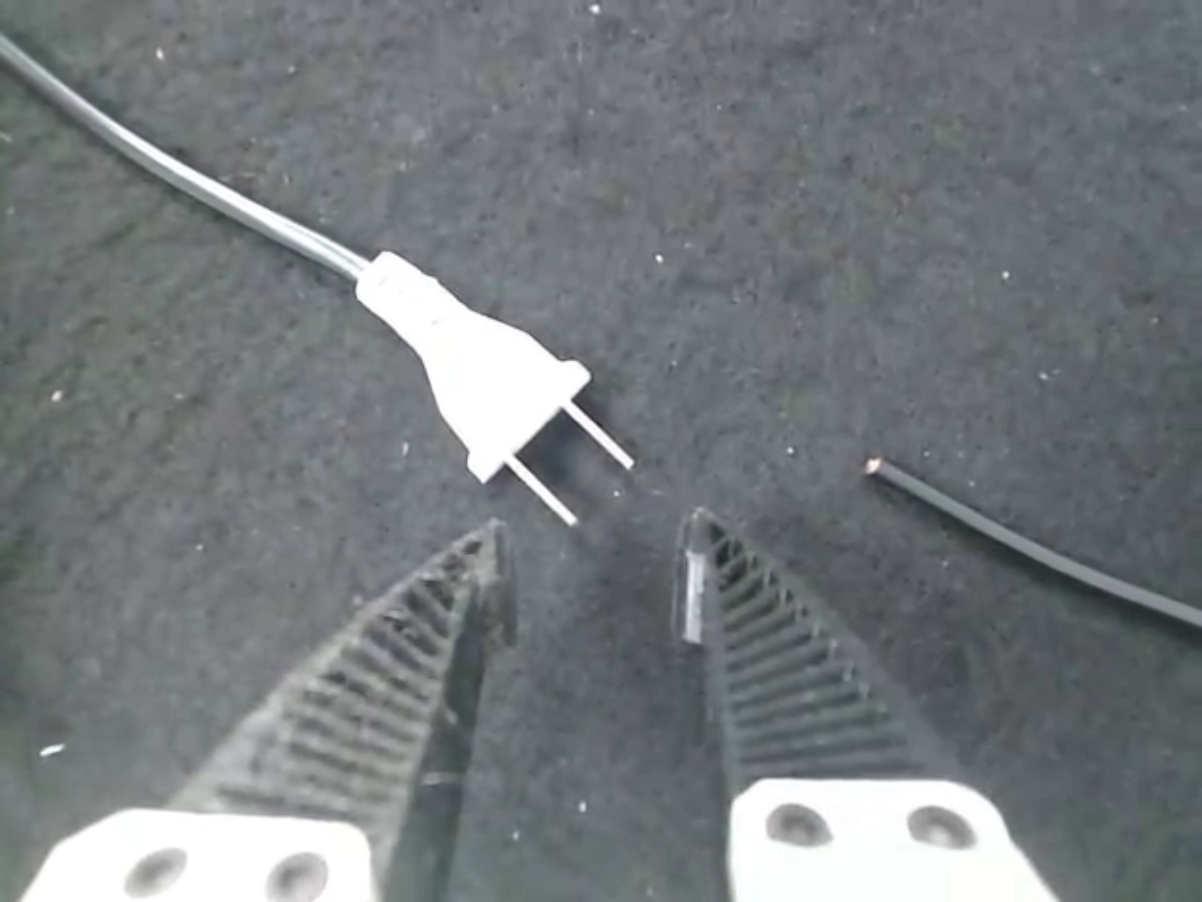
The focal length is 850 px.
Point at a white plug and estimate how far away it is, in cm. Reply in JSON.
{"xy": [498, 384], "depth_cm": 13.6}
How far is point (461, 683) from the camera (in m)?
0.10
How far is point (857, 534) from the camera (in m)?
0.14
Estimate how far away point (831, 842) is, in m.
0.08
